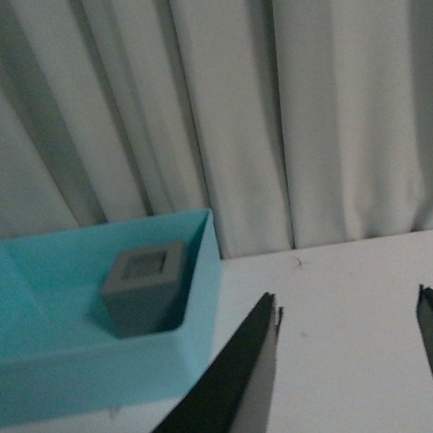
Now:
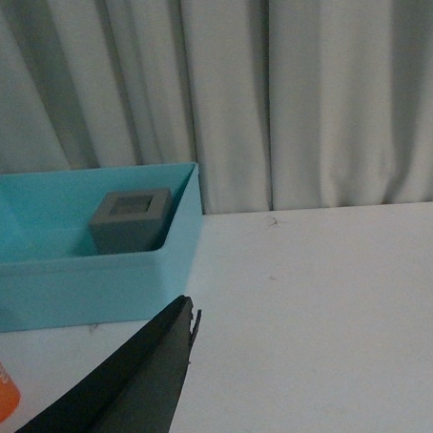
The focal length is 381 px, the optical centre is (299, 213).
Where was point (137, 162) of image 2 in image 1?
[146, 209]
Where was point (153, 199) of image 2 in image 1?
[167, 256]
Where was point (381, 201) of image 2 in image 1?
[411, 229]
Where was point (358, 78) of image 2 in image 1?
[377, 103]
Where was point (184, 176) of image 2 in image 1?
[198, 226]
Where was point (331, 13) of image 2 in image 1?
[344, 38]
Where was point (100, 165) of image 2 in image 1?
[107, 217]
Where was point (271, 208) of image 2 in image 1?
[293, 246]
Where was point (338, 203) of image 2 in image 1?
[364, 235]
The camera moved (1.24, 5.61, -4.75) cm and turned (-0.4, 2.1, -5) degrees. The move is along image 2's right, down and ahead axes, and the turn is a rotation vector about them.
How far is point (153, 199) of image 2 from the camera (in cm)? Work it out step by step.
In image 1: (167, 256)
Lens distortion: small
Corrected for the turn = (167, 256) rotated by (0.4, -2.1, 5) degrees = (148, 241)
Disparity in y = 241 − 199 = 42 px
Pixels from centre = 241 − 213 = 28 px
Depth = (focal length × move down − pixels from centre × move ahead) / disparity = (381 × 5.61 − 28 × (-4.75)) / 42 = (2137.41 − (-133)) / 42 = 2270.41 / 42 = 54.1 cm
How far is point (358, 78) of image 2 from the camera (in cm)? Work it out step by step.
In image 1: (377, 103)
Lens distortion: small
Corrected for the turn = (377, 103) rotated by (0.4, -2.1, 5) degrees = (372, 108)
Disparity in y = 108 − 78 = 30 px
Pixels from centre = 108 − 213 = -105 px
Depth = (focal length × move down − pixels from centre × move ahead) / disparity = (381 × 5.61 − (-105) × (-4.75)) / 30 = (2137.41 − 498.75) / 30 = 1638.66 / 30 = 54.6 cm
